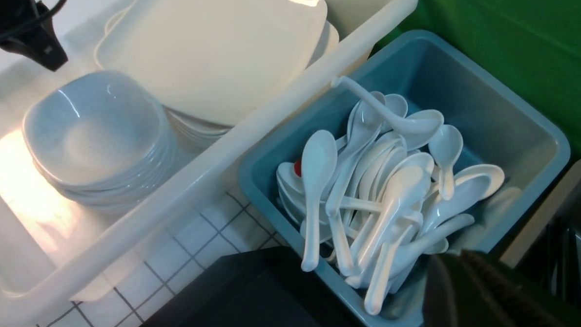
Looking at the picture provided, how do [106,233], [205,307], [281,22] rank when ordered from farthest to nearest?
1. [281,22]
2. [205,307]
3. [106,233]

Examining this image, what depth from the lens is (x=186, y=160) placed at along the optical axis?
532 millimetres

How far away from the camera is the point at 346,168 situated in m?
0.485

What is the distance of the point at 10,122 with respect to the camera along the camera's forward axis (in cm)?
56.1

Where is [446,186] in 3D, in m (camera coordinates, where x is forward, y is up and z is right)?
(0.442, -0.024, 0.156)

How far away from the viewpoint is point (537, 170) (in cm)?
46.3

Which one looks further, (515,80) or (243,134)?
(515,80)

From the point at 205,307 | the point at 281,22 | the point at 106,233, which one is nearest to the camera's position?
the point at 106,233

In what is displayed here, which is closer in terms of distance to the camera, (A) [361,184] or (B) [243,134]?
(B) [243,134]

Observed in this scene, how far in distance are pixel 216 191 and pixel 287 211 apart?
92 millimetres

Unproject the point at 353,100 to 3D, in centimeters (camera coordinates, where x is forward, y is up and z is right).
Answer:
(51.4, 7.3, 7.3)

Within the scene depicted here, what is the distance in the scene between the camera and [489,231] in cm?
42.0

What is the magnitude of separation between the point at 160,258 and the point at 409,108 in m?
0.362

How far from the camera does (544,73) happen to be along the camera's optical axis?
451mm

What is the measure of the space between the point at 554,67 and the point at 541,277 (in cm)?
22.6

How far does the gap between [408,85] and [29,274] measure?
47.4 centimetres

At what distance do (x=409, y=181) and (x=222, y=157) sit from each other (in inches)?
7.57

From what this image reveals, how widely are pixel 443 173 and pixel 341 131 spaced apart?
0.432 feet

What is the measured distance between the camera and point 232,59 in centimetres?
55.7

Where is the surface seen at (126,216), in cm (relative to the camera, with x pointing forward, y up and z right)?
(36.5, -4.3, -13.4)

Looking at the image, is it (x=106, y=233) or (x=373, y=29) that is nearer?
(x=106, y=233)

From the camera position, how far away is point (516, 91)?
1.609 ft

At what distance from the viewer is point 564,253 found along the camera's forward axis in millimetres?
493
